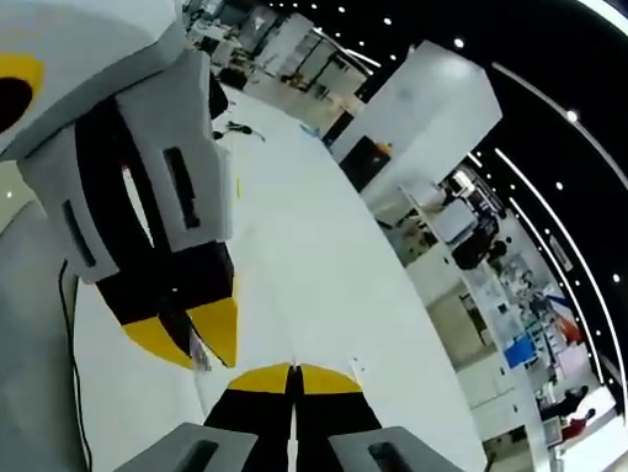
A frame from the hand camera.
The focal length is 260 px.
How far is the spot at (x=472, y=319) from me, looking through this camera?
A) 200 centimeters B) 404 centimeters
B

Which one is farther, camera-wise: the spot at (x=475, y=332) or the spot at (x=191, y=168)?
A) the spot at (x=475, y=332) B) the spot at (x=191, y=168)
A

Looking at this photo, would you say the spot at (x=426, y=91) is nearer to the camera than the spot at (x=227, y=200)?
A) Yes B) No
B

